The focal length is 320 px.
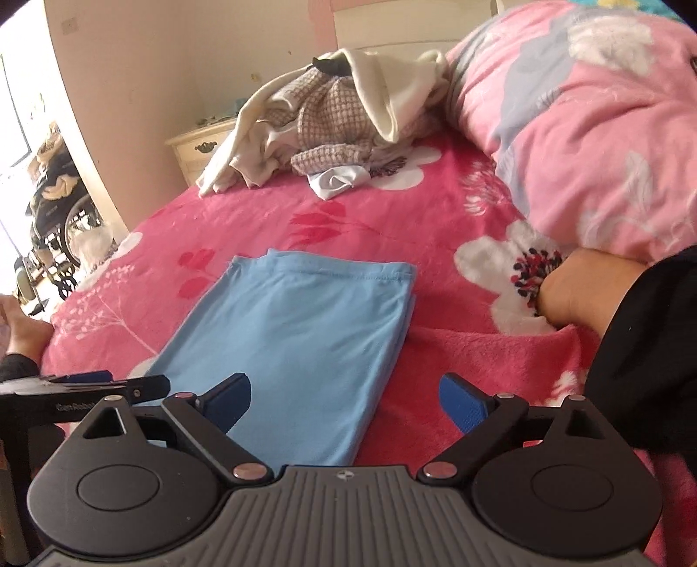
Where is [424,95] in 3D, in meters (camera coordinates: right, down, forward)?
(0.143, -0.365, 0.487)

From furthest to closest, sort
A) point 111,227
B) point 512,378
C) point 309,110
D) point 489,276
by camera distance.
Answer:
point 111,227 → point 309,110 → point 489,276 → point 512,378

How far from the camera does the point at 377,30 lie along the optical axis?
925mm

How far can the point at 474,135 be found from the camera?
1.572 feet

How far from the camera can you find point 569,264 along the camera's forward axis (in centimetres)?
27.1

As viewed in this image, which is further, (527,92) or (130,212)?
(130,212)

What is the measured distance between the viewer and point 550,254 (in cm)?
32.0

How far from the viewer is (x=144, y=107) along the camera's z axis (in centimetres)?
120.0

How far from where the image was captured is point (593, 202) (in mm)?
204

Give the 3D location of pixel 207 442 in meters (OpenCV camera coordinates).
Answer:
(-0.031, 0.032, 0.063)

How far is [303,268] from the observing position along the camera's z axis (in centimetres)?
33.0

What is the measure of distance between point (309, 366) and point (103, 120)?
1.658m

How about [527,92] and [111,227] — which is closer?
[527,92]

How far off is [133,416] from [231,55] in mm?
1841

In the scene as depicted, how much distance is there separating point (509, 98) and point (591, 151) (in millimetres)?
202

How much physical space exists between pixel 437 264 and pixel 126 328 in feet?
1.319

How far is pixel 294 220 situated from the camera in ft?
1.560

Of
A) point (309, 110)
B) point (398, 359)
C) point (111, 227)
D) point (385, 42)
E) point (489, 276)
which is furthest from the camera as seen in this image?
point (111, 227)

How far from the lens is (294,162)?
0.551 m

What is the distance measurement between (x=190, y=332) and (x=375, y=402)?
8.70 inches

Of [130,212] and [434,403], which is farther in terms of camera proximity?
[130,212]

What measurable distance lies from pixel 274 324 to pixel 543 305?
0.854 feet

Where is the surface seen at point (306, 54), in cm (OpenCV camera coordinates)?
(-17.9, -111.3, 115.8)
